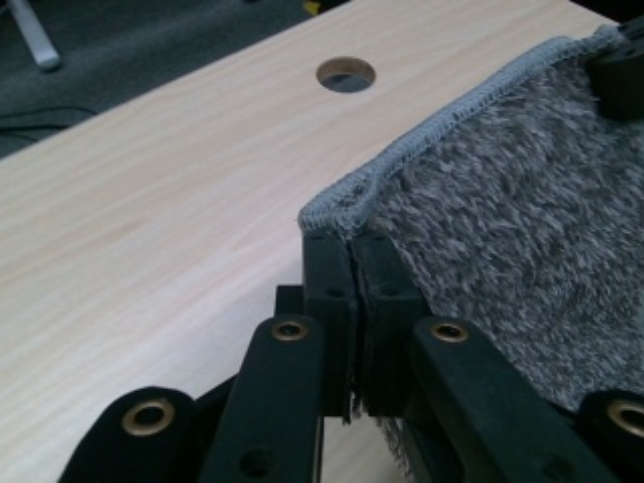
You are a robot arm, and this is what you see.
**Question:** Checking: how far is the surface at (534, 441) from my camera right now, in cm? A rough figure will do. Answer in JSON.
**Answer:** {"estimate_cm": 5}

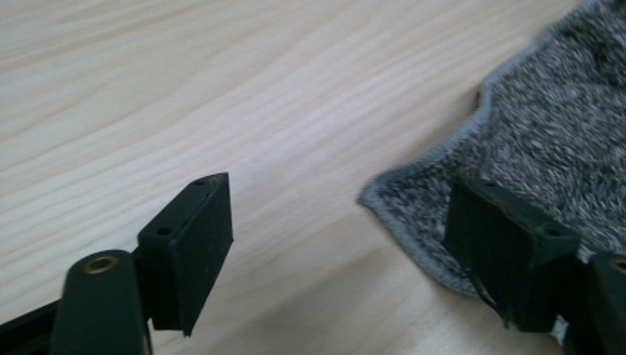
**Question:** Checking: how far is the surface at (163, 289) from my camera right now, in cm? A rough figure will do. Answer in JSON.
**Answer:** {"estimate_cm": 7}

